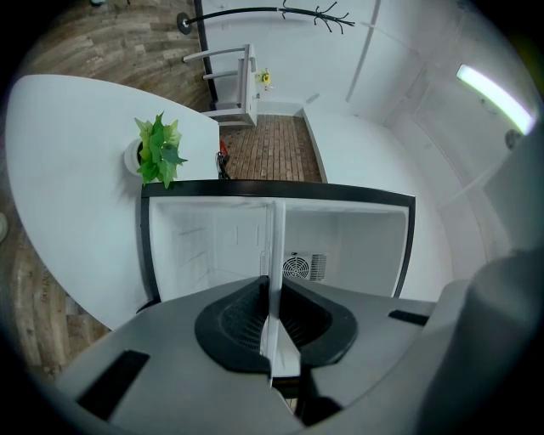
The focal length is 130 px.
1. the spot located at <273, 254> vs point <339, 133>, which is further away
point <339, 133>
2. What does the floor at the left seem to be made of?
Wood or wood-look planks
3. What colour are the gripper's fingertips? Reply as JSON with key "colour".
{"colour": "black"}
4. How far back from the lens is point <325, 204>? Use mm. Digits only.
151
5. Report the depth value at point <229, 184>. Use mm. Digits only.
149
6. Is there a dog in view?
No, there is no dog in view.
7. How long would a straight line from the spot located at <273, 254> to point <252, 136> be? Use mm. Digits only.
1601
